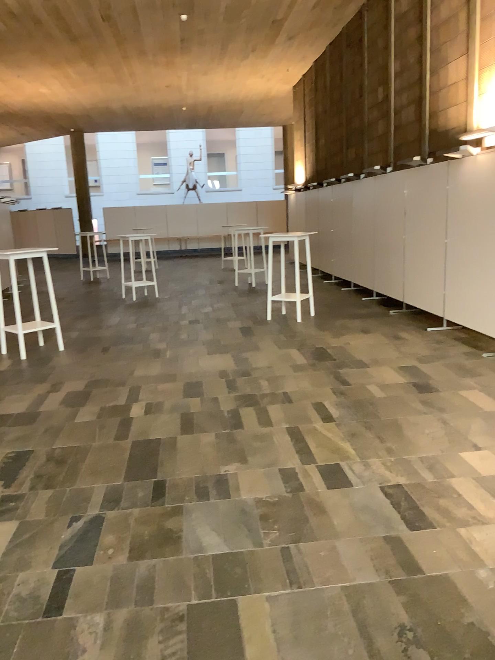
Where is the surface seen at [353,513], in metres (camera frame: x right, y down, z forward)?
(0.53, 0.94, 2.70)

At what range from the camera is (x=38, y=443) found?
3.71 meters

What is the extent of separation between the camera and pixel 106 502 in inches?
114

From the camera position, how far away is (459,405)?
405 cm

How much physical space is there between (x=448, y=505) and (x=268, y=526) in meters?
0.91

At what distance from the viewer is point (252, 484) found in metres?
3.03

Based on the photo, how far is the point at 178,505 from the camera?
2.85m

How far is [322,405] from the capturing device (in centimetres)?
420

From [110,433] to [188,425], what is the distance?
1.76 ft

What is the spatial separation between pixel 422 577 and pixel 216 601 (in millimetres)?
832

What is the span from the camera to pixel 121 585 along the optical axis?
224cm

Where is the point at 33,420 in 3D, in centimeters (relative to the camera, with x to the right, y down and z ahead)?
(-160, 73, 412)

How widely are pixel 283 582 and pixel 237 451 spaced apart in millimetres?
1287

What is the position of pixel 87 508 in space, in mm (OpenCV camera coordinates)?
(-826, 964, 2857)

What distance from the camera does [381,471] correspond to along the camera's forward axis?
3107 millimetres

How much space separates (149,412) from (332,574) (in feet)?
7.37

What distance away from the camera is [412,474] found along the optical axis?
3059 mm
